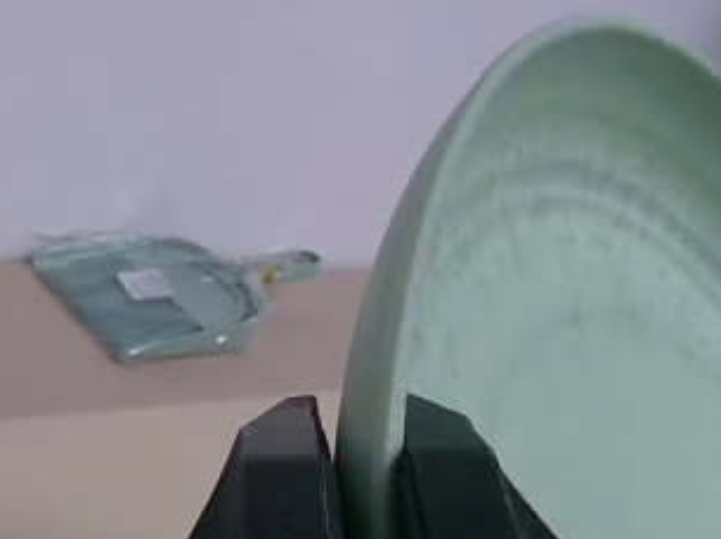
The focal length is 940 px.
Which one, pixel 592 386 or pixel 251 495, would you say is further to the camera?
pixel 592 386

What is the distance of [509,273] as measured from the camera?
148mm

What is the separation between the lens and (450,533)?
70 millimetres

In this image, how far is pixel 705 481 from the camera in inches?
6.98

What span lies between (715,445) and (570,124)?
0.070 m

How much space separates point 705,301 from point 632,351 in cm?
3.2

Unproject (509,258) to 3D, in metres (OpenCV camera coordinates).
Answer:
(0.023, -0.001, 0.149)

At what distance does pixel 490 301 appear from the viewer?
14.2 cm

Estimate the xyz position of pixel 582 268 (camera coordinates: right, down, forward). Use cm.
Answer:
(3.8, 0.0, 16.6)

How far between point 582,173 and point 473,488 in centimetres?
10.4

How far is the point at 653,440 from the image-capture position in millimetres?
168

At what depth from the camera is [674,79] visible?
17.9 centimetres

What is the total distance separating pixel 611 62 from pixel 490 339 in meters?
0.057

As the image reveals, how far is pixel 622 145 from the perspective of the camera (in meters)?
0.177

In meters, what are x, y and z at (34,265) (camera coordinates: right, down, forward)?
(-0.219, -0.003, 0.611)

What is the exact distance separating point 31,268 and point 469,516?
58.8 centimetres

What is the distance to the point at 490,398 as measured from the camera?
0.136m

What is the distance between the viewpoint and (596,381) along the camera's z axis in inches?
6.30

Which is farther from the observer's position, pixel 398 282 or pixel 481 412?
pixel 481 412
